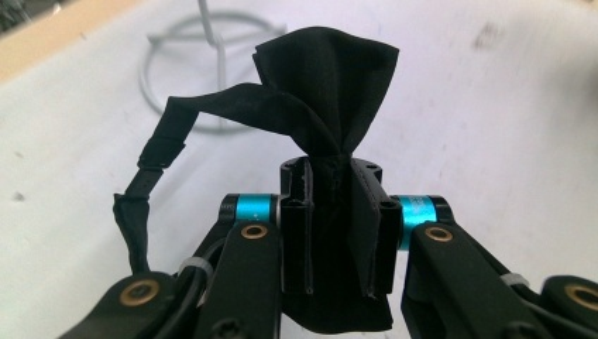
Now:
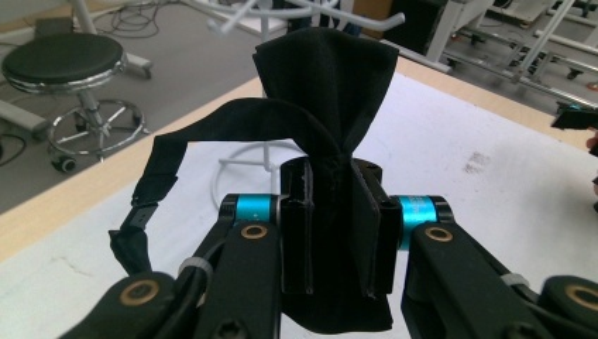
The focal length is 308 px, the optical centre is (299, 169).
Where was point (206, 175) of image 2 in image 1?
[131, 58]
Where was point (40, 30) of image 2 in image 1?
out of view
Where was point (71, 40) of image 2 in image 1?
out of view
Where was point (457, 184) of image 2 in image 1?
[464, 63]
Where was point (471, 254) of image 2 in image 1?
on the gripper
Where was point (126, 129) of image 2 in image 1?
hidden
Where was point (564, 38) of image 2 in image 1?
out of view
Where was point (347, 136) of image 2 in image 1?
on the gripper
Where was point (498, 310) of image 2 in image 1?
on the gripper
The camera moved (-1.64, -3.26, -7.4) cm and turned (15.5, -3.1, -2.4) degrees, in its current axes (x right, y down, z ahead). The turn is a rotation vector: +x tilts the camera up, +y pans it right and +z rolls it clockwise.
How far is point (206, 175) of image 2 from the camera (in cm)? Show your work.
In image 1: (131, 58)
Lens distortion: small
Corrected for the turn = (131, 58) rotated by (-15.5, 3.1, 2.4) degrees = (164, 141)
Disparity in x = 164 - 206 = -42 px
Pixels from centre = 164 - 299 = -135 px
Depth = (focal length * move right - pixels from centre * move ahead) / disparity = (308 * (-1.64) - (-135) * (-7.4)) / (-42) = (-505.12 - 999) / (-42) = -1504.12 / (-42) = 35.8 cm
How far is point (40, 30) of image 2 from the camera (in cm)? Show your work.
In image 1: out of view, so can't triangulate
Depth by eye: about 173.6 cm
